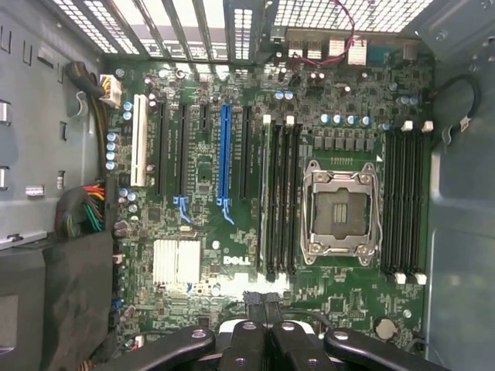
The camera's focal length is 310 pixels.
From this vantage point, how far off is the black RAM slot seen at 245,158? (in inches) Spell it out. Twelve inches
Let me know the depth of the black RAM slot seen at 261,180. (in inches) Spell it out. Twelve inches
